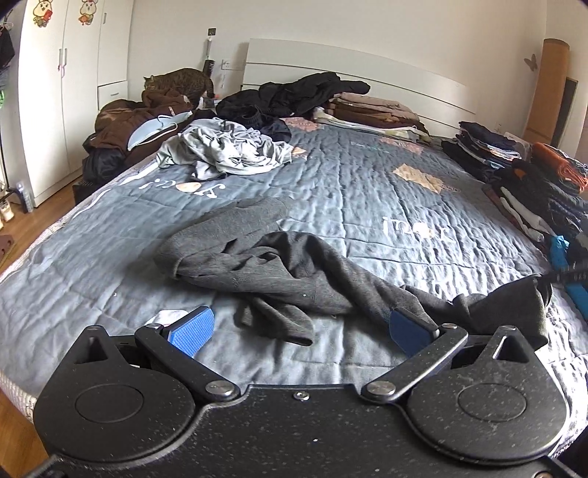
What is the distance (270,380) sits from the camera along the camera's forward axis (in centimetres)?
27.0

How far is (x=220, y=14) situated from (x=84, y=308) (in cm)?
211.5

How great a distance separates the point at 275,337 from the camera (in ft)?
1.030

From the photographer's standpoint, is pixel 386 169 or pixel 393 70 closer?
pixel 386 169

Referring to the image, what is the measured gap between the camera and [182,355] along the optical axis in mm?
73

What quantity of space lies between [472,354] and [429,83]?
202.8 cm

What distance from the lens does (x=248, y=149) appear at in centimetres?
71.6

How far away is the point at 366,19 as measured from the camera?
4.523 feet

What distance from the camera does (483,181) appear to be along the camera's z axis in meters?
1.068

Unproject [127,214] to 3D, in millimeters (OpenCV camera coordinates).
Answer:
(-346, -57, 469)

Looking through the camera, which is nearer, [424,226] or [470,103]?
[424,226]

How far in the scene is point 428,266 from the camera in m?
0.487

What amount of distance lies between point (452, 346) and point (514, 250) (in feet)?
2.414

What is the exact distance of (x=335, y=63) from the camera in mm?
1539

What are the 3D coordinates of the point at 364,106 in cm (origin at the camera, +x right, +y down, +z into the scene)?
(34.3, -74.0, 133.7)

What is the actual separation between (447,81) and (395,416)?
2124 mm

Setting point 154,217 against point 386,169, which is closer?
point 154,217

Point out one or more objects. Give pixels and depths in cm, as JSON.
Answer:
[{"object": "headboard", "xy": [367, 74], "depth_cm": 155.4}, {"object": "white wall", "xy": [367, 33], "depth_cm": 143.3}, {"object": "quilt", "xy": [349, 191], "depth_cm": 69.4}]
